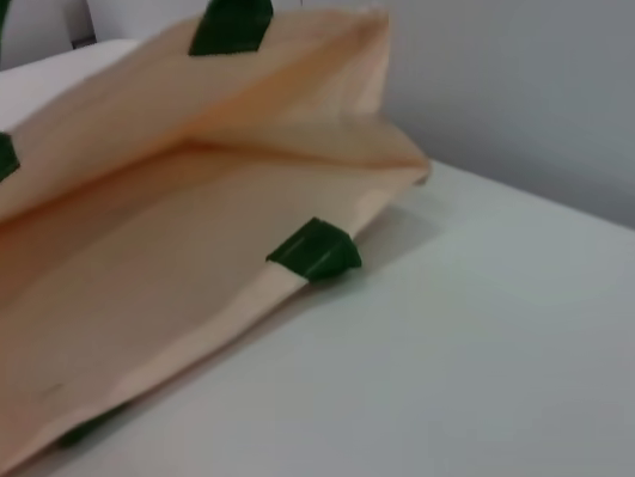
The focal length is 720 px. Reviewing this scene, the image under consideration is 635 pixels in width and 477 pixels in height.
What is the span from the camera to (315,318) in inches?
15.27

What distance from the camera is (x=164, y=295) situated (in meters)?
0.409

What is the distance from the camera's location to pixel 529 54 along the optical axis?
0.476 meters

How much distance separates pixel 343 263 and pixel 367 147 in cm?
9.1

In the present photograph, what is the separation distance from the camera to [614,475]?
29.1 cm

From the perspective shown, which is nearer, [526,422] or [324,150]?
[526,422]

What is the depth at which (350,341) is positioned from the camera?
0.371 m

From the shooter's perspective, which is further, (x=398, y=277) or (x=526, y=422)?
(x=398, y=277)

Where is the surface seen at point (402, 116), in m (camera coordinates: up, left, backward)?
(0.098, -0.068, -0.584)

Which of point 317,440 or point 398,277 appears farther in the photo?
point 398,277

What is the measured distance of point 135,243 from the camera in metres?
0.449

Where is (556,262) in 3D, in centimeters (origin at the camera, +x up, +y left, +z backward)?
(-1.4, -13.7, -41.5)

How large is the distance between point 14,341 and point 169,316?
0.083m

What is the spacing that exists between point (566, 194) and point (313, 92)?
0.190 metres

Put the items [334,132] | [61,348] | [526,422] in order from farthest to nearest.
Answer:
[334,132], [61,348], [526,422]

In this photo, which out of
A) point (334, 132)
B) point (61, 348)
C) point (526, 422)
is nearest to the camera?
point (526, 422)

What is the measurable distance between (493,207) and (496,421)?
0.610 ft

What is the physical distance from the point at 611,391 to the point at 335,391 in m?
0.125

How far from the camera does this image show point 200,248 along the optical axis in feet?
1.440

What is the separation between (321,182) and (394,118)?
6.04 inches

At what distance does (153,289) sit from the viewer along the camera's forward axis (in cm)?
41.4

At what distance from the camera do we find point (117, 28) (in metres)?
0.858

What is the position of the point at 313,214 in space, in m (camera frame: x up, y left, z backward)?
(0.015, 0.002, -0.441)
